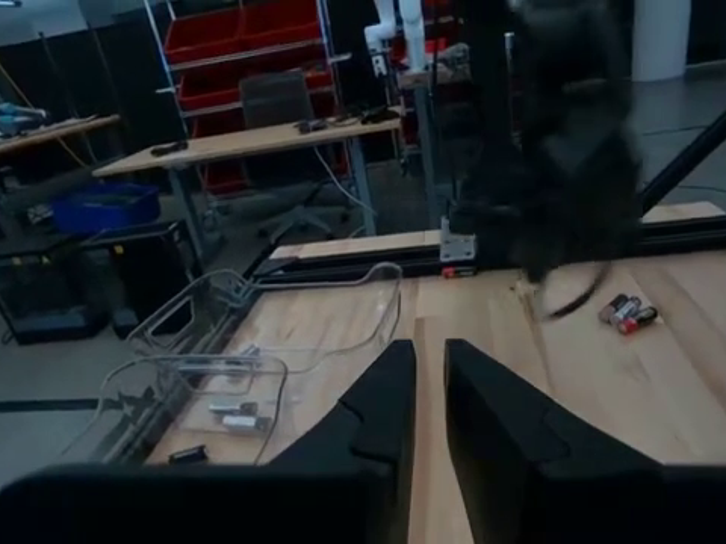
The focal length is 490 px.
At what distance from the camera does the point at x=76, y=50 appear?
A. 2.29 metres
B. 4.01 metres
B
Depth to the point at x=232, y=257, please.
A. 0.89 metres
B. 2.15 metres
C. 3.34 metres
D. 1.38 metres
C
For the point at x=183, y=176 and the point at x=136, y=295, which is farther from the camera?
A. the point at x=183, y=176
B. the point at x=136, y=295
A
